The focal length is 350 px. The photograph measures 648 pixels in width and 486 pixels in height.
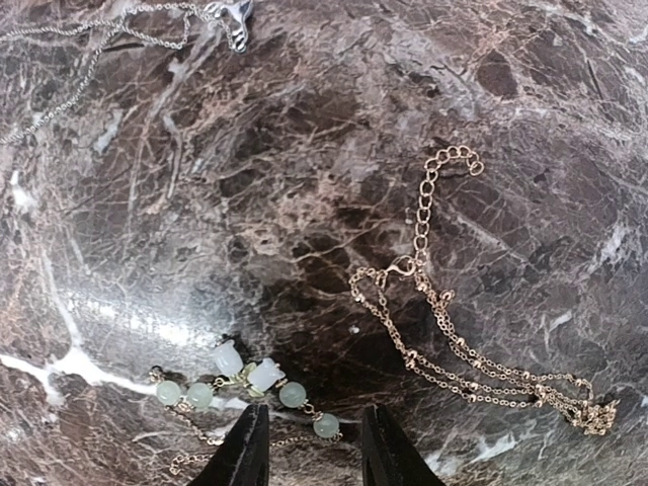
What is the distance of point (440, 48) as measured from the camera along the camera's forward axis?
0.094m

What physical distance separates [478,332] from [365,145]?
69 millimetres

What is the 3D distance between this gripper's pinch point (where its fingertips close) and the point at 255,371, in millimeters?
23

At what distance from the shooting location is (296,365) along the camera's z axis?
0.103 metres

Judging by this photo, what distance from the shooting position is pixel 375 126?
0.097 meters

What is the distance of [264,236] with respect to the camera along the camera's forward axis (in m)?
0.099

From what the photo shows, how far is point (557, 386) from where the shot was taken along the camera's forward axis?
10.4 cm

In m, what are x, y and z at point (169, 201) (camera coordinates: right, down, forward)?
(-0.044, -0.013, 0.099)

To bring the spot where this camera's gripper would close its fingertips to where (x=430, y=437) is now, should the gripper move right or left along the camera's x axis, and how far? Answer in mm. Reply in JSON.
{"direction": "right", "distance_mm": 41}

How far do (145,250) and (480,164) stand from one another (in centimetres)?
10.7

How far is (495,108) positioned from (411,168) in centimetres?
3.7

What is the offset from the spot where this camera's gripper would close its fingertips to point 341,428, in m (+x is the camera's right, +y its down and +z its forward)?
(0.009, 0.010, 0.011)

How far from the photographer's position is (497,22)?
0.306 feet

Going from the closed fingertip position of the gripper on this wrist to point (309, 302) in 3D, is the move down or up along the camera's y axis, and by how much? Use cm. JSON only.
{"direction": "up", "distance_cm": 3.5}

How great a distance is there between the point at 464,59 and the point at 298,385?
11.7 cm

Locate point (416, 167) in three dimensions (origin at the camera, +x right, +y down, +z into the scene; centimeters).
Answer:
(3.0, -2.2, 9.8)

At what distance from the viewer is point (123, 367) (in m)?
0.103

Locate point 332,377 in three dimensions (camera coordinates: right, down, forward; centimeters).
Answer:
(0.6, 4.2, 10.3)

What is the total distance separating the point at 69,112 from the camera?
0.096m

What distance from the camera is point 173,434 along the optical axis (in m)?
0.105

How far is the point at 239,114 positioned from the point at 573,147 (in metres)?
0.115

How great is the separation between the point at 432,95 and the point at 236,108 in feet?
0.196
